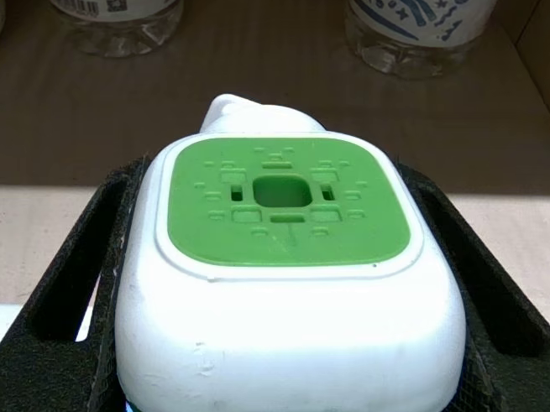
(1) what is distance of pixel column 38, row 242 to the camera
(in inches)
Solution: Roughly 7.9 inches
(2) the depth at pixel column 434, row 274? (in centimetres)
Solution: Roughly 8.4 centimetres
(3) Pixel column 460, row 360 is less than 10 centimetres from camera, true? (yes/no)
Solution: Yes
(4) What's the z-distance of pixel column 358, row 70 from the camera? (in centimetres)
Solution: Roughly 28.8 centimetres
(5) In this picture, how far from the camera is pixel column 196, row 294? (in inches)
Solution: Roughly 3.0 inches
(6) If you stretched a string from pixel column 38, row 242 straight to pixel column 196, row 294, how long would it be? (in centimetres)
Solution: Roughly 14.9 centimetres
